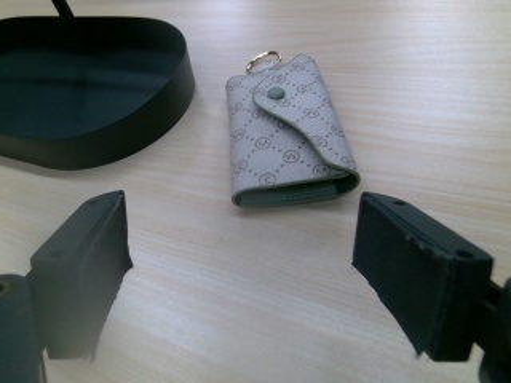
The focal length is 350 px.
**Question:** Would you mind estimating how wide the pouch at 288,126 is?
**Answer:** It measures about 6.2 centimetres.

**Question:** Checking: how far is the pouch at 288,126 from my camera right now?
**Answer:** 19.3 centimetres from the camera.

